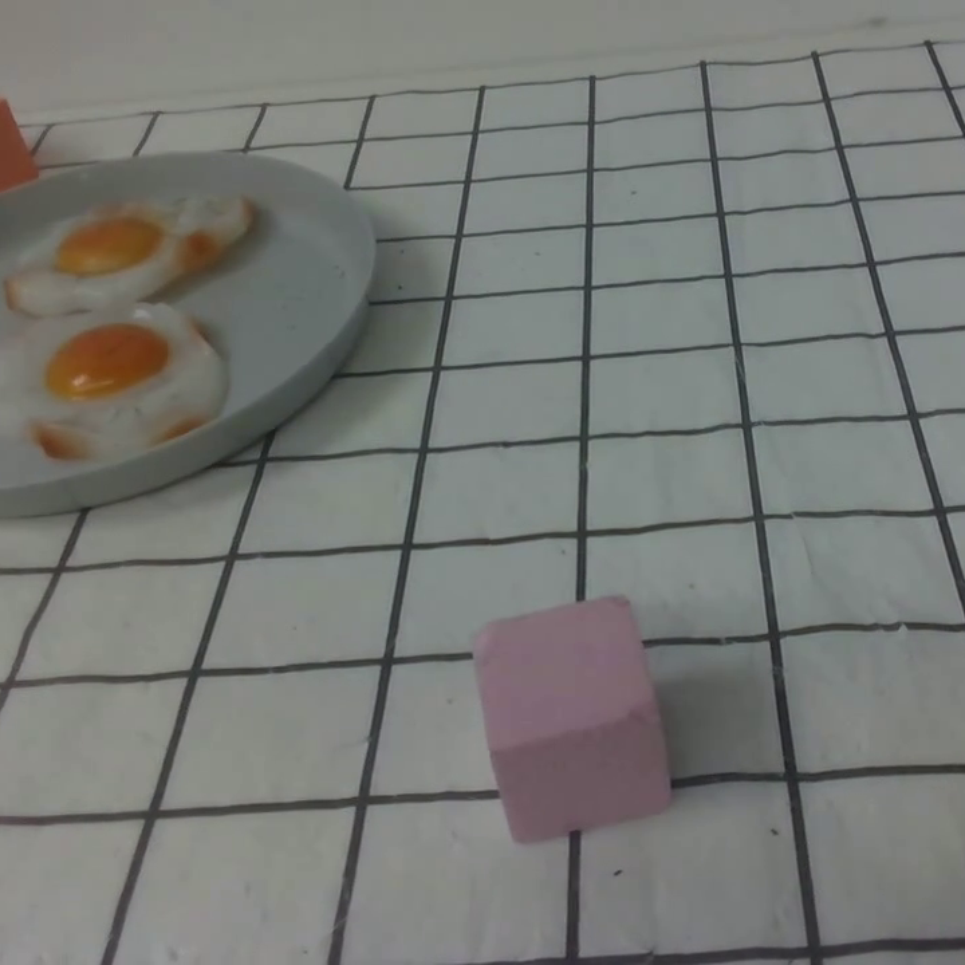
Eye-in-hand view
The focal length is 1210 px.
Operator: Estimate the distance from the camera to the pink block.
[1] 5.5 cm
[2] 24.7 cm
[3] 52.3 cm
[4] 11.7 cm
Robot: [2] 24.7 cm
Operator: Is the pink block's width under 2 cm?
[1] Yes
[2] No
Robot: [2] No
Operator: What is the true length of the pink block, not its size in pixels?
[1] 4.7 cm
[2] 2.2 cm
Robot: [1] 4.7 cm
